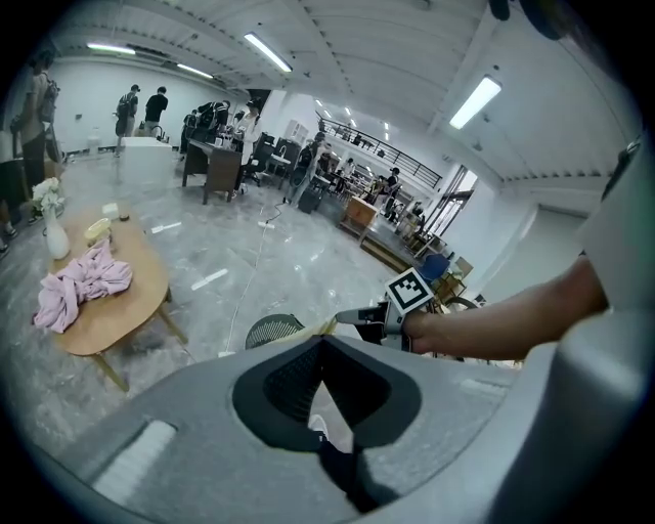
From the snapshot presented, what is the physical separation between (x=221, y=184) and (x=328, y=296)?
2.01 meters

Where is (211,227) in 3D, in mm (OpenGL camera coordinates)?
(-1237, 352, -1450)

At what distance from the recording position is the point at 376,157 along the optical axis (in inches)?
142.72

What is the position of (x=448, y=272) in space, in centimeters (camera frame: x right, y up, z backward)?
(199.2, -20.6, -210.7)

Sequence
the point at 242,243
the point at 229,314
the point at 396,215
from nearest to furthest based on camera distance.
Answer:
the point at 229,314, the point at 242,243, the point at 396,215

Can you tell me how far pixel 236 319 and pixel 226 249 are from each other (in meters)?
0.75

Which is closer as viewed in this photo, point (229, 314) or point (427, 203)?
point (229, 314)

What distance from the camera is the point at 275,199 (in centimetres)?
305.8

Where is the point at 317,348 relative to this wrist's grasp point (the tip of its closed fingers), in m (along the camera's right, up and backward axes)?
(-0.013, -0.005, 0.017)

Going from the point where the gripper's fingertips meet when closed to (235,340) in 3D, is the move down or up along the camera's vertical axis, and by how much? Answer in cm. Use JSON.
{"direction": "down", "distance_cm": 42.3}

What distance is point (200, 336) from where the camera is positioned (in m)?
0.69

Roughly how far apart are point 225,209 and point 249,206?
1.469 ft

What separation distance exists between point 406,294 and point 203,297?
3.819 feet

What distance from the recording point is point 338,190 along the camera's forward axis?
12.902 feet

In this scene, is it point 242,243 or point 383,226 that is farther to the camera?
point 383,226

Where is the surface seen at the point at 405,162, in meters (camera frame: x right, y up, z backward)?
(2.177, 2.644, -3.500)

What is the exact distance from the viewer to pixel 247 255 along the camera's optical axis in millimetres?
1399

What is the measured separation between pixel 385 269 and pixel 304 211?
204.4 centimetres

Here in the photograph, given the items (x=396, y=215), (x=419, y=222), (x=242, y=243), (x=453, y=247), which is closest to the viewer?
(x=242, y=243)

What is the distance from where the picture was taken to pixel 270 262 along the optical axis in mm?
1480

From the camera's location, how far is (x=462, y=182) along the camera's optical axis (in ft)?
10.04

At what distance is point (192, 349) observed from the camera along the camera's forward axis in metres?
0.61

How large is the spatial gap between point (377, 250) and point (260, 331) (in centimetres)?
271.7

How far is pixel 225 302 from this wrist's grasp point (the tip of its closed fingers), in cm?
109.9

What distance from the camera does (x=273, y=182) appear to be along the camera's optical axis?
3.82m

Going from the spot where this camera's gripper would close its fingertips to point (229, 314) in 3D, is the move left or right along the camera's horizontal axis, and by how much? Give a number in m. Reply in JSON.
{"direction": "left", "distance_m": 0.628}

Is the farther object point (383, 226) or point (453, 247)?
point (383, 226)
